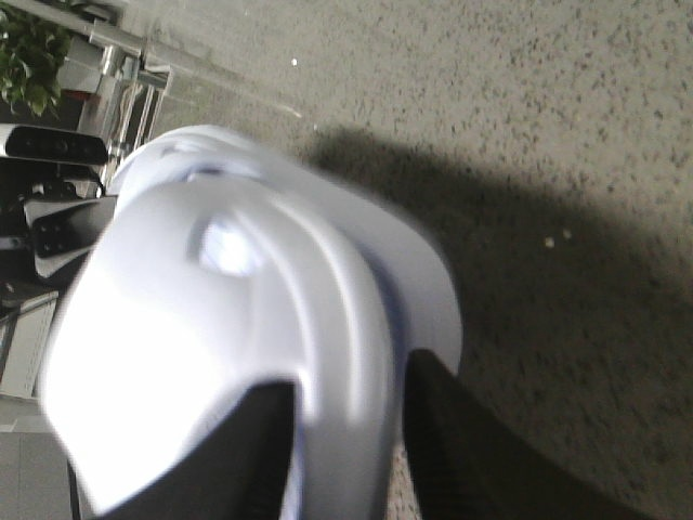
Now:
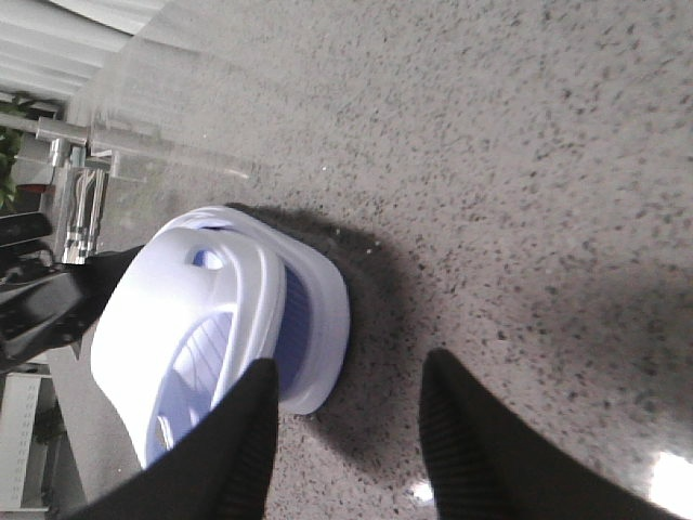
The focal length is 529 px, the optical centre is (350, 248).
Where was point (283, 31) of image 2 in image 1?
out of view
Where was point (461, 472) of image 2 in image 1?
on the gripper
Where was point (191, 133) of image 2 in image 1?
[271, 59]
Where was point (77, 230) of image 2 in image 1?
[119, 145]
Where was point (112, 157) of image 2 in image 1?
[167, 75]
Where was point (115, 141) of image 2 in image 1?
[173, 58]
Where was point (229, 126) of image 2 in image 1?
[325, 55]
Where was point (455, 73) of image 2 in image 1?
out of view
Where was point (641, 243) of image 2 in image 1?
out of view
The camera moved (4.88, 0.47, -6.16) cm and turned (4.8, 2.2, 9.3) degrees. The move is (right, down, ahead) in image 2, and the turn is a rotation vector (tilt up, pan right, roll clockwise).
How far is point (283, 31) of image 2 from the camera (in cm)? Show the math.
In image 1: out of view, so can't triangulate
Depth by eye ≈ 37.0 cm
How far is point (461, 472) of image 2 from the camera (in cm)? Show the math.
In image 1: it moves with the camera, so can't triangulate
Depth by eye ≈ 8.5 cm
